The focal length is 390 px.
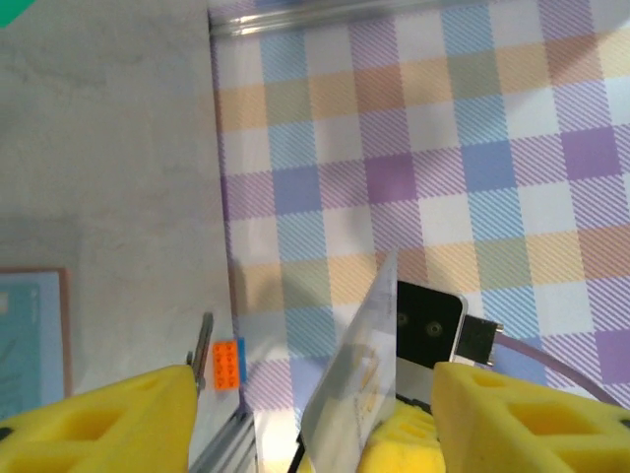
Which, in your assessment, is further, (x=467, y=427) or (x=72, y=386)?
(x=72, y=386)

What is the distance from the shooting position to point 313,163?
28.83 inches

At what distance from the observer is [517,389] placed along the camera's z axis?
7.3 cm

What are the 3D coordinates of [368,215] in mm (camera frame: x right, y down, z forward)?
(109, -41, 712)

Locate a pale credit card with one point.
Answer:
[353, 395]

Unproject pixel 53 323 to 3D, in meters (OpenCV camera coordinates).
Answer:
(-0.161, 0.054, 0.241)

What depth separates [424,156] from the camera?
712 millimetres

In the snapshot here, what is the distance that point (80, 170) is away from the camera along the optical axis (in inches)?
11.82

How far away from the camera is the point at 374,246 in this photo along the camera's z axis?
2.314 feet

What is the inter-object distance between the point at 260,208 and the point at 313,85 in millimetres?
260

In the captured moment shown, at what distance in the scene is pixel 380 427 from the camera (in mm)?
133

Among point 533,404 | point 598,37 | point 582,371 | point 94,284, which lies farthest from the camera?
point 598,37

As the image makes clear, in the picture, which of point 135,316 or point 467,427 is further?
point 135,316

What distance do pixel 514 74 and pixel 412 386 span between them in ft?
2.339

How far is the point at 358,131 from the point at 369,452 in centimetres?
67.0

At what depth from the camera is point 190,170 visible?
52.9 centimetres

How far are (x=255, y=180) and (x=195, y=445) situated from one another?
18.03 inches

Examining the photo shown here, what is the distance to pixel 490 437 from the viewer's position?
0.212 feet
